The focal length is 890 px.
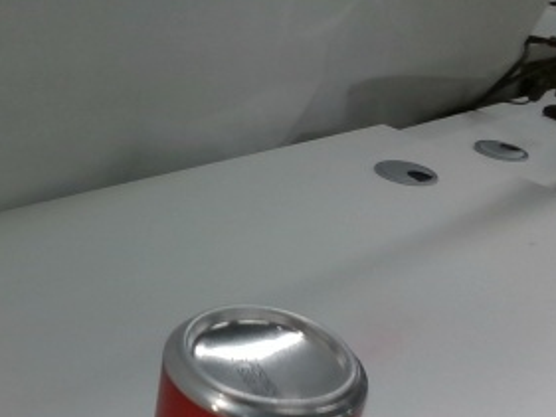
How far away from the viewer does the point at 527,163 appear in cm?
85.4

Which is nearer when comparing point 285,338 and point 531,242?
point 285,338

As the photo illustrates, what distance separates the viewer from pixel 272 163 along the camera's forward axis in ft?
2.28

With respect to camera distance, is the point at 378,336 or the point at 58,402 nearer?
the point at 58,402

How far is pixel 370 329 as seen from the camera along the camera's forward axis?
0.51 meters

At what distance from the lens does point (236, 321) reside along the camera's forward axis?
0.800 feet

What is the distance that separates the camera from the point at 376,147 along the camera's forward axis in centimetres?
75.1

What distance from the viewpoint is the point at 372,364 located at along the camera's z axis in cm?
47.8

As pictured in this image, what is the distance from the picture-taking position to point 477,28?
0.98 meters

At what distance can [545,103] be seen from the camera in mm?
1002

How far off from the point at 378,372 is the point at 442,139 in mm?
414

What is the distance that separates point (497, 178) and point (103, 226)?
34.1 centimetres

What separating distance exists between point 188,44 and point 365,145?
0.564 feet

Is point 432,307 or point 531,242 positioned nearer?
point 432,307

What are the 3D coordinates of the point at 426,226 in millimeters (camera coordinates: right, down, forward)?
(101, 13, 643)

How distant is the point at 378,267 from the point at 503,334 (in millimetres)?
86

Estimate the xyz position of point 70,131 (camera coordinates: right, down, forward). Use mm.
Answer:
(-146, -55, 622)

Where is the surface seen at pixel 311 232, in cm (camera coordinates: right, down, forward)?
(2.2, 1.6, 60.2)

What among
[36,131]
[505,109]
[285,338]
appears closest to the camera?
[285,338]

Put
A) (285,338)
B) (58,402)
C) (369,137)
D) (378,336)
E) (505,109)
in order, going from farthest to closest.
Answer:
(505,109), (369,137), (378,336), (58,402), (285,338)

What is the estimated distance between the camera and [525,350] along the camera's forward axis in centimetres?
52.0

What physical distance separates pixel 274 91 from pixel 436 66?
24.0 centimetres

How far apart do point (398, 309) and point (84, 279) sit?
184 millimetres
